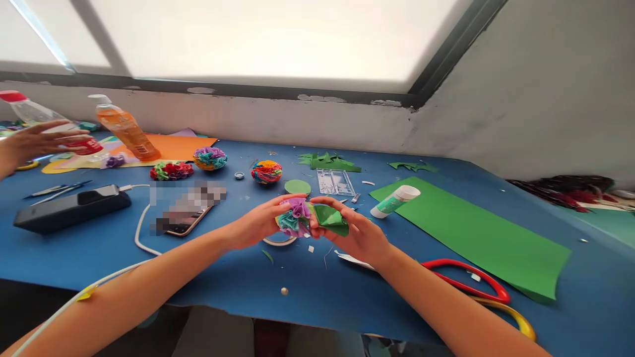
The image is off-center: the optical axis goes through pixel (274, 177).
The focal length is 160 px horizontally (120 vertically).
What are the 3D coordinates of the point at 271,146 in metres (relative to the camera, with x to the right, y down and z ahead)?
(-0.011, -0.161, 0.610)

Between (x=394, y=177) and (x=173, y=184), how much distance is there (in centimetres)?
62.4

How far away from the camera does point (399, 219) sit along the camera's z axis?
0.34 meters

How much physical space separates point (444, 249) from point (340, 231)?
0.28 meters

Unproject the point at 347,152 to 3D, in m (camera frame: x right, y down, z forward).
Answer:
(0.283, -0.130, 0.606)

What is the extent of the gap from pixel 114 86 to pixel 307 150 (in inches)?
29.24

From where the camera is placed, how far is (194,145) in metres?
0.59

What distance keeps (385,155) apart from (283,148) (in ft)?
1.30

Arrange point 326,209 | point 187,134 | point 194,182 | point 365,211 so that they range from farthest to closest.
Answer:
1. point 187,134
2. point 194,182
3. point 365,211
4. point 326,209

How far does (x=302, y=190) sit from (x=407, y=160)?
0.47 meters

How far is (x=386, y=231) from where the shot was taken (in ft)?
1.06

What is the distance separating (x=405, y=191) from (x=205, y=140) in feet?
2.12

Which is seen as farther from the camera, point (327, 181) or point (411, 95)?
point (411, 95)

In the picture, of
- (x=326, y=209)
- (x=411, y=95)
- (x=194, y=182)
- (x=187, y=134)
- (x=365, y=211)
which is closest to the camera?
(x=326, y=209)

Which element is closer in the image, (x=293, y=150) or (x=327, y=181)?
(x=327, y=181)

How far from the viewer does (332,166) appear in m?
0.49

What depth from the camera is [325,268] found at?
0.832ft

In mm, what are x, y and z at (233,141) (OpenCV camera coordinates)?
(-166, -190, 633)

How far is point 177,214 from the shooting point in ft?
1.03

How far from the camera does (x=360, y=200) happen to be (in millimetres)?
384

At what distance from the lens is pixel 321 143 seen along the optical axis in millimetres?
597

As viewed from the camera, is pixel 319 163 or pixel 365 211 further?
pixel 319 163

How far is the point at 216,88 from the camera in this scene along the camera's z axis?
524 mm
